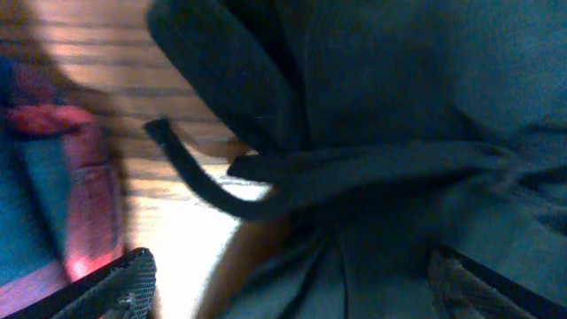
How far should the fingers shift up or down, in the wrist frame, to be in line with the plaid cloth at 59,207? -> 0.5 inches up
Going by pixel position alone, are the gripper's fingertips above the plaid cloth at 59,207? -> no
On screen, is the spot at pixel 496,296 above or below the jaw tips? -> below
